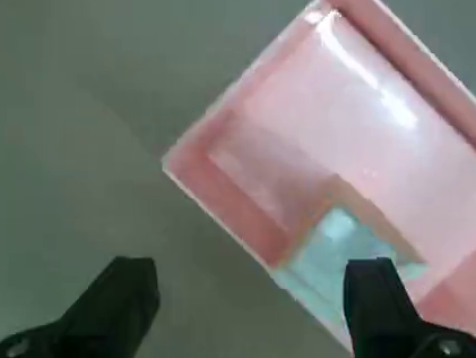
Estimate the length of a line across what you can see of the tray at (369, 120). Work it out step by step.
Real span ≈ 23.2 cm
Edges: (284, 288), (474, 97)
Apparent span = sqrt((474 - 284)^2 + (288 - 97)^2) = 269 px
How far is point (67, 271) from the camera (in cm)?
52.0
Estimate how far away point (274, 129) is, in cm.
48.7
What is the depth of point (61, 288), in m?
0.523
